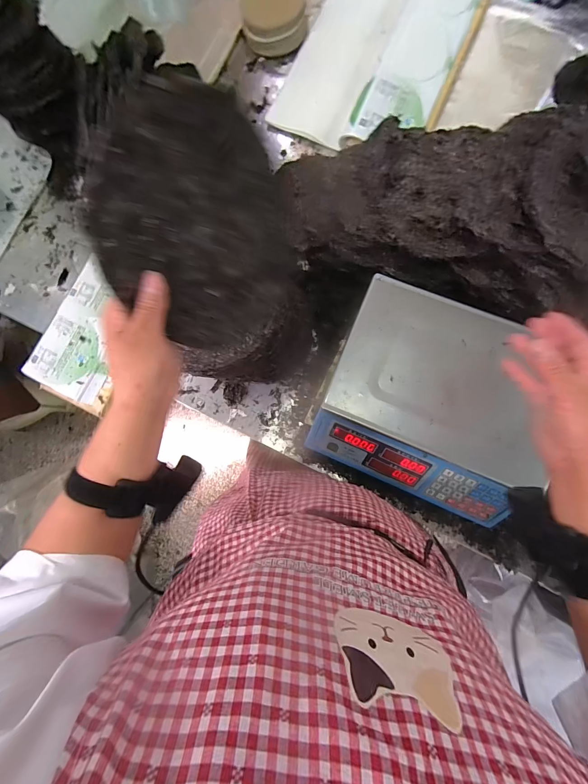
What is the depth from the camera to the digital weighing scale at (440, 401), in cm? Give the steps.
Edge pixels: (326, 392), (544, 482)
Real size parallel to the image plane: about 37.7 cm
Apparent size = sqrt((544 - 326)^2 + (482 - 392)^2) = 236 px
Focal length: about 320 px
Depth = focal length * real size / apparent size = 320 * 37.7 / 236 = 51.1 cm
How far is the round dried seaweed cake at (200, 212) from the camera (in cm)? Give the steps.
Edge pixels: (190, 78), (190, 348)
Real size parallel to the image plane: about 23.4 cm
Apparent size = 348 - 78 = 270 px
Depth = focal length * real size / apparent size = 320 * 23.4 / 270 = 27.7 cm
